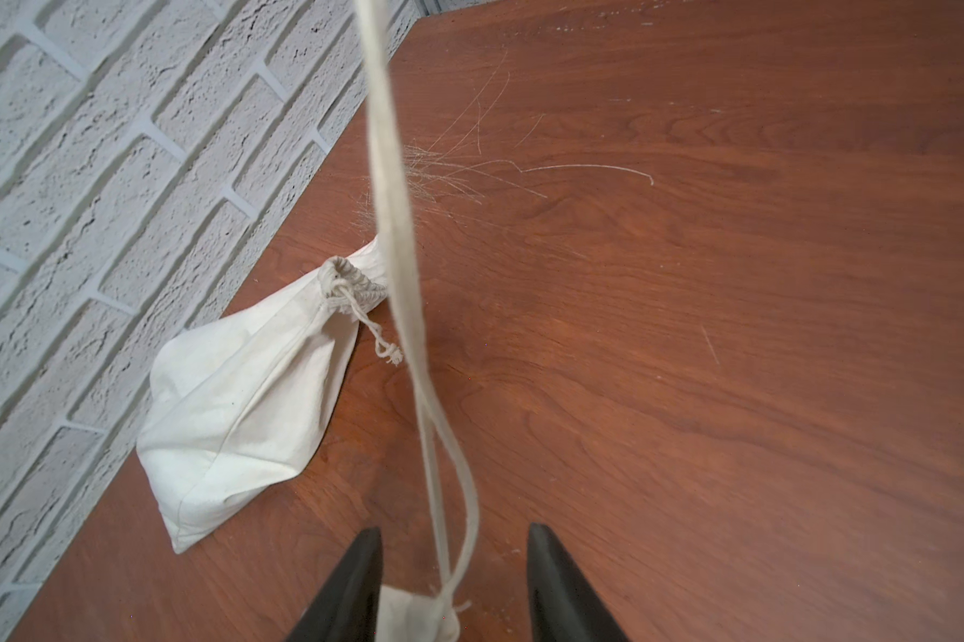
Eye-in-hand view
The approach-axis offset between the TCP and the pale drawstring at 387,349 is 22cm.
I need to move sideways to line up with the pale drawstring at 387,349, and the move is 6cm left.
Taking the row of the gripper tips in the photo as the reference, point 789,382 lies above it.
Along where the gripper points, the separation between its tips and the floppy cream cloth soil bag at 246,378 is 15cm.
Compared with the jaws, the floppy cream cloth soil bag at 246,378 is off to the left.
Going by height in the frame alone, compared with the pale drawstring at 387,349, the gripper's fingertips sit lower.
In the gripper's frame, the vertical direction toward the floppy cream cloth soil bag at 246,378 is down.
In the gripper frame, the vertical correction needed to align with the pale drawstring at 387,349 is 7cm down.
